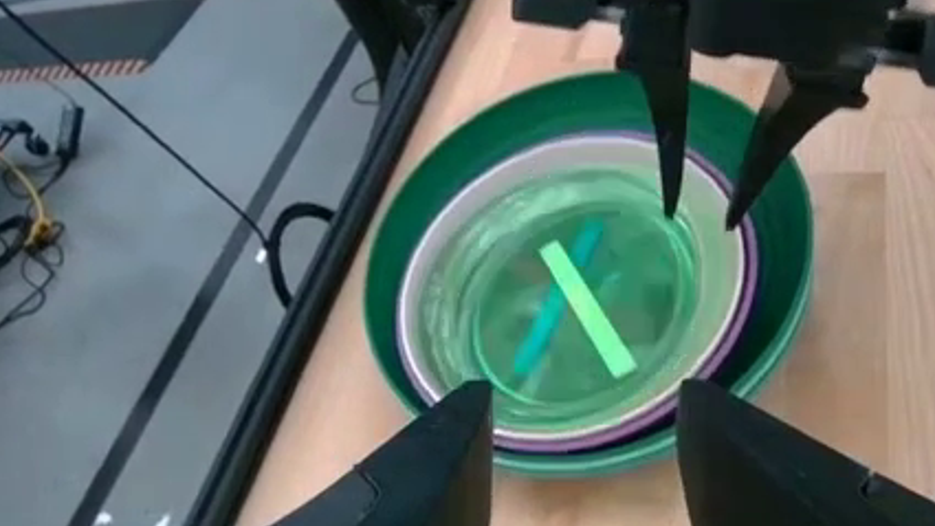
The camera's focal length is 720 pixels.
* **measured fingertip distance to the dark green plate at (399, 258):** 347 mm
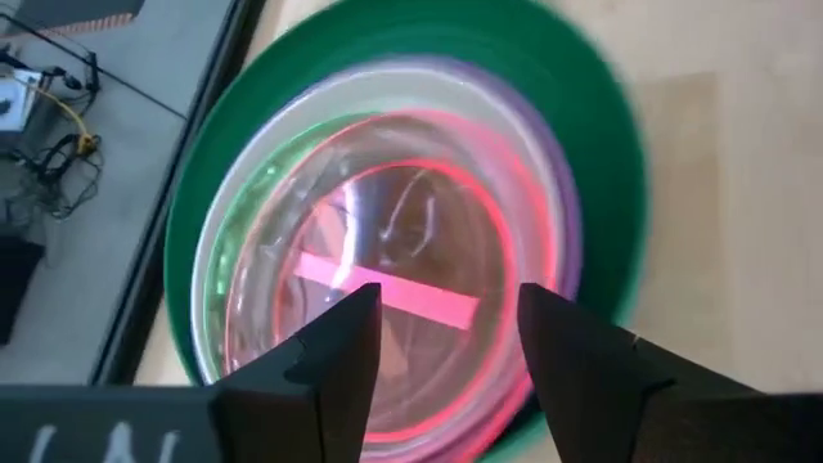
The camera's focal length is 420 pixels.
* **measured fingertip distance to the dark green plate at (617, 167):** 105 mm
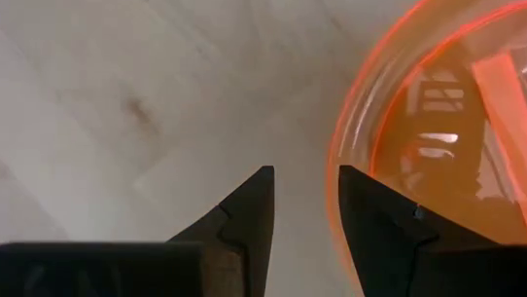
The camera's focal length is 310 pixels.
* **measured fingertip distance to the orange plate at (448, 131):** 52 mm
